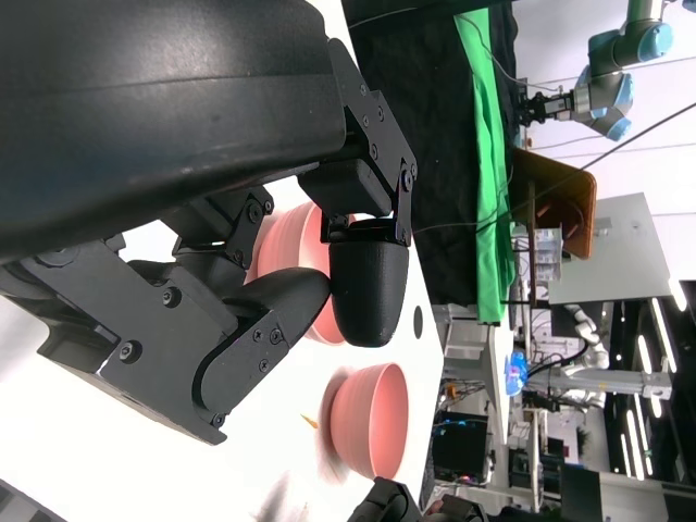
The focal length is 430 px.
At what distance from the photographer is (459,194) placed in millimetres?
995

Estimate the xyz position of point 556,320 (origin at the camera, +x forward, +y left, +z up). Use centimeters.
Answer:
(299.9, -141.3, -41.3)

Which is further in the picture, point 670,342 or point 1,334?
point 670,342

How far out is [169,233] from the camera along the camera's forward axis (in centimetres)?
26.6

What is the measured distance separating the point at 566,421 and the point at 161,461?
184.59 inches

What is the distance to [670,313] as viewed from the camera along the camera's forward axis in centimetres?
370.1

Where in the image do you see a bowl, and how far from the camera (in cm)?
(370, 418), 40.9 cm

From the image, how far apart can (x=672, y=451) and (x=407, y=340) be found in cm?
417.9

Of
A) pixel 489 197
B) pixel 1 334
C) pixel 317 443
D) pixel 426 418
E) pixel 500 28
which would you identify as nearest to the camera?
pixel 1 334

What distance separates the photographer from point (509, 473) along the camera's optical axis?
3.213 m

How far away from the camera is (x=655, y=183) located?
2.116 m

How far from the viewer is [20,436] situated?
0.612ft

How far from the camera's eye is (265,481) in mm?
348

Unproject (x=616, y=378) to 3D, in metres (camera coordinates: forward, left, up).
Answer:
(2.665, -1.634, -0.736)

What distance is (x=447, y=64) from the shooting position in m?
0.879

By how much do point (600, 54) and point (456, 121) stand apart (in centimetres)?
59.1

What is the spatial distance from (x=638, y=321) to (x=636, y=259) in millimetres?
2981

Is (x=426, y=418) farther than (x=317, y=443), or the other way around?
(x=426, y=418)

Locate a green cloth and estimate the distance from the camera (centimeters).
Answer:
(489,163), 97.6 centimeters
